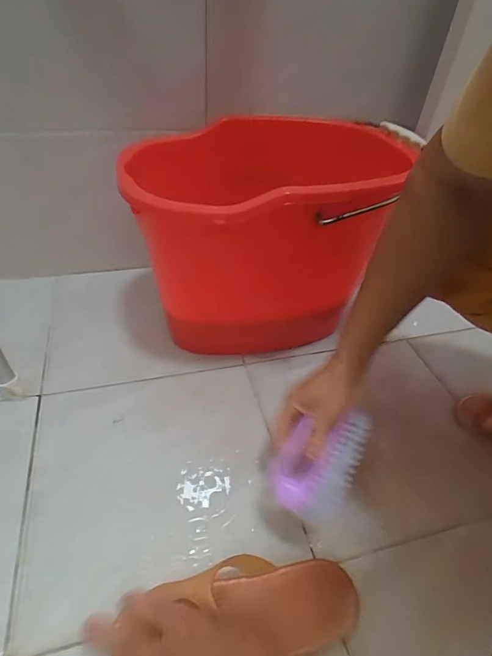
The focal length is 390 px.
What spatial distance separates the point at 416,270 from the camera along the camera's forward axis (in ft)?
1.220

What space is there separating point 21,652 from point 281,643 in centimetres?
23.5

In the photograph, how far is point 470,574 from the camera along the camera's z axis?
0.422 m

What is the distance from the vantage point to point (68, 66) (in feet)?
1.556

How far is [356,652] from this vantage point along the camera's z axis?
369mm

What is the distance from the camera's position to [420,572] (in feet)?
1.374

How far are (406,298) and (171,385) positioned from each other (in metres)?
0.357

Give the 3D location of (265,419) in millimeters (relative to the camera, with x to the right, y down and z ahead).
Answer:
(28, 127, 539)

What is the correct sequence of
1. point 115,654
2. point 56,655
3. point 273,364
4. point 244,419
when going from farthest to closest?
point 273,364 > point 244,419 > point 56,655 > point 115,654

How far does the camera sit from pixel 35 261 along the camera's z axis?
0.810 m

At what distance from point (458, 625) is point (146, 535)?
0.333 metres

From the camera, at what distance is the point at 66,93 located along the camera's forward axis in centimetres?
53.8

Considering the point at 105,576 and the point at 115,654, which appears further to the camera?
the point at 105,576

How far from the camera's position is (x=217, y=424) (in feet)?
1.749

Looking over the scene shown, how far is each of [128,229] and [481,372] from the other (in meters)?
0.711

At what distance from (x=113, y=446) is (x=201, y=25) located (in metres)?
0.536

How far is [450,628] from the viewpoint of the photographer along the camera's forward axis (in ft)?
1.268

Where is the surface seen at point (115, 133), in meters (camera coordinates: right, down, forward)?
(-0.219, -0.325, 0.644)

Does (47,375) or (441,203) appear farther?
(47,375)

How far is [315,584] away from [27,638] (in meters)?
0.274

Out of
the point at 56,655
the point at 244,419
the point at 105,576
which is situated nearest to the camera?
the point at 56,655

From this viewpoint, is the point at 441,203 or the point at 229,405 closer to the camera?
the point at 441,203

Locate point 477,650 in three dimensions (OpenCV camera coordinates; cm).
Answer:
(22.4, 31.3, 37.4)
